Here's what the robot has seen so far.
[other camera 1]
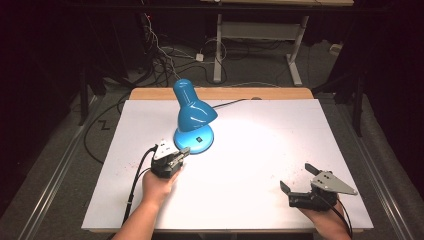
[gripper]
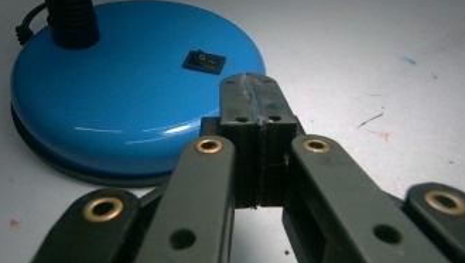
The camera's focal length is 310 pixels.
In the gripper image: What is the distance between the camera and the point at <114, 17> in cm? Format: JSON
{"estimate_cm": 19.0}
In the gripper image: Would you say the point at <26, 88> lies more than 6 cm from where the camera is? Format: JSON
{"estimate": true}
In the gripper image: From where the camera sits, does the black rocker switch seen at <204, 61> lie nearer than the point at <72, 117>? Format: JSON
{"estimate": false}
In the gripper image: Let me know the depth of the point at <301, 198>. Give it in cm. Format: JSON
{"estimate_cm": 7.5}
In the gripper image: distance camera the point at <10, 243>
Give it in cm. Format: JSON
{"estimate_cm": 12.0}
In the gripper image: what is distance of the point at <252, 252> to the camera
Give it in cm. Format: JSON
{"estimate_cm": 12.8}
